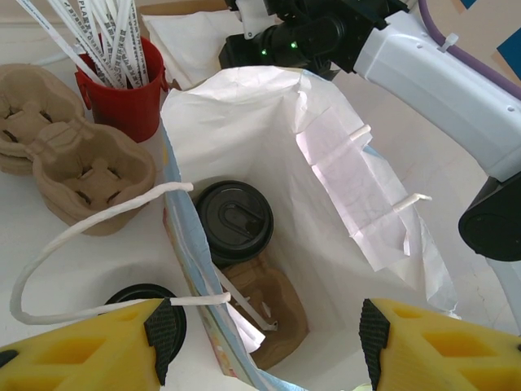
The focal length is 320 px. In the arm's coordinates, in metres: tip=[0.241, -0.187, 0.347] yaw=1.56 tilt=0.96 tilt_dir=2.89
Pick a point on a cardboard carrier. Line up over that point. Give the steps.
Cardboard carrier: pixel (273, 305)
Where the gripper would land: (178, 348)
Gap right in the image ≈ 0.109 m
Gap up in the image ≈ 0.048 m
Image right, in the arm's axes = (cos(yaw), sin(yaw)) = (cos(1.56), sin(1.56)) = (0.011, 1.000)
Image up, in the arm's axes = (-sin(yaw), cos(yaw)) = (-1.000, 0.011)
Move = gap right × image right + gap up × image up = 0.109 × (0.011, 1.000) + 0.048 × (-1.000, 0.011) = (-0.047, 0.110) m
New position = tip + move = (0.241, -0.187) + (-0.047, 0.110) = (0.194, -0.077) m
Distance to move = √((-0.047)² + 0.110²) = 0.120 m
Lined up before the move (within 0.02 m)? 0.120 ≥ 0.02, so no
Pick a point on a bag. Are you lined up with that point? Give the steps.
Bag: pixel (269, 122)
Where the gripper would land: (178, 348)
Gap right in the image ≈ 0.049 m
Gap up in the image ≈ 0.190 m
Image right, in the arm's axes = (cos(yaw), sin(yaw)) = (cos(1.56), sin(1.56)) = (0.011, 1.000)
Image up, in the arm's axes = (-sin(yaw), cos(yaw)) = (-1.000, 0.011)
Move = gap right × image right + gap up × image up = 0.049 × (0.011, 1.000) + 0.190 × (-1.000, 0.011) = (-0.189, 0.051) m
New position = tip + move = (0.241, -0.187) + (-0.189, 0.051) = (0.052, -0.136) m
Distance to move = √((-0.189)² + 0.051²) = 0.196 m
Lined up (within 0.02 m)? 0.196 ≥ 0.02, so no
